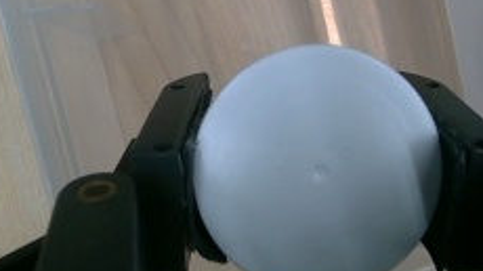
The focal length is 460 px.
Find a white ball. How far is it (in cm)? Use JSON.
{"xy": [320, 158], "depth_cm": 7.7}
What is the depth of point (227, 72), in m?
0.22
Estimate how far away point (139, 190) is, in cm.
7.4
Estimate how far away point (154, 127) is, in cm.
8.2
